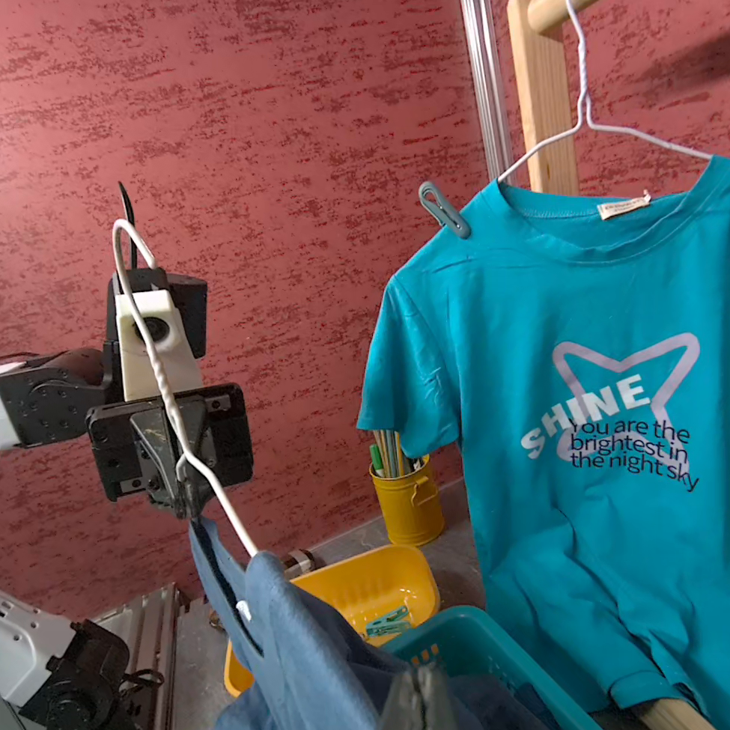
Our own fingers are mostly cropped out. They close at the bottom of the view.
right of the claw: the teal basket near (460,639)?
yes

Looking at this photo, what's the depth of the teal basket near (460,639), in centimetres? Round it. Write numbers in words.
forty-eight centimetres

